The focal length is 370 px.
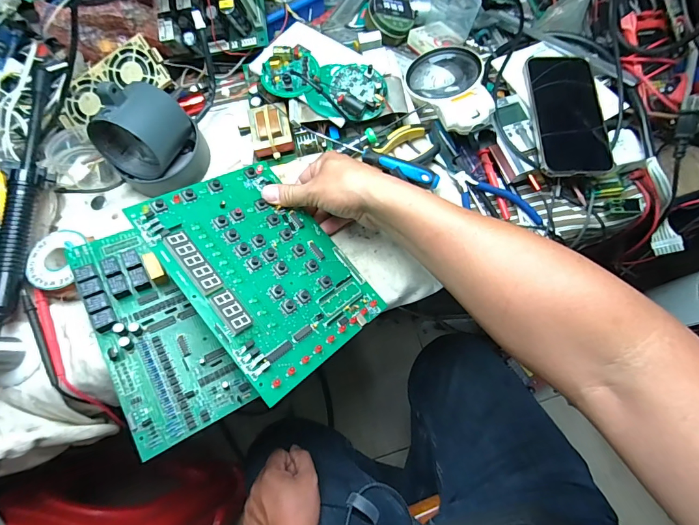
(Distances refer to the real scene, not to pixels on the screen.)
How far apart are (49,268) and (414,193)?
390 mm

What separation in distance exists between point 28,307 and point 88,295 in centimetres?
9.5

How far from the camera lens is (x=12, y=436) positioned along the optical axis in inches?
14.80

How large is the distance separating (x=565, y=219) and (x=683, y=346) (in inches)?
10.22

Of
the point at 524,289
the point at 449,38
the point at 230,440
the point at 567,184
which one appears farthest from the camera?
the point at 230,440

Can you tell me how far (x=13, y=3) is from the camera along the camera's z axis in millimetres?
415

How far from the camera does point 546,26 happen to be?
0.488 metres

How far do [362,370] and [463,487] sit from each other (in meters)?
0.548

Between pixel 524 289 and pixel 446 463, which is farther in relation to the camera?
pixel 446 463

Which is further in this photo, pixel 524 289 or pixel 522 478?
pixel 522 478

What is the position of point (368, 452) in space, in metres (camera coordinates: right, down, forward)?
(0.046, 0.475, 0.931)

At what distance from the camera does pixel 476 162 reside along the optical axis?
0.450 m

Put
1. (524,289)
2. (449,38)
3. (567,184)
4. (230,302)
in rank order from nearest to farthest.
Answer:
(524,289)
(230,302)
(567,184)
(449,38)

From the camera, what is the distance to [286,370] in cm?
32.0

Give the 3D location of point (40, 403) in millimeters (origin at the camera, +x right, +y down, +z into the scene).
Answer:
(-322, 147, 387)

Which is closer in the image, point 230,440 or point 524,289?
point 524,289

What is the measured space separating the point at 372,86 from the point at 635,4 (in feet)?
1.131

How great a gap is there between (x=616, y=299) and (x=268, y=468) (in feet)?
1.438

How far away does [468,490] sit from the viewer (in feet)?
1.570

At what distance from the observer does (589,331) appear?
243 mm

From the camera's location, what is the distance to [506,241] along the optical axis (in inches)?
11.18

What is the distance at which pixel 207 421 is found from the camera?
35.3 cm

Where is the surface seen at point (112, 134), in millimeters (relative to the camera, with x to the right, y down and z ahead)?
(-262, -142, 412)
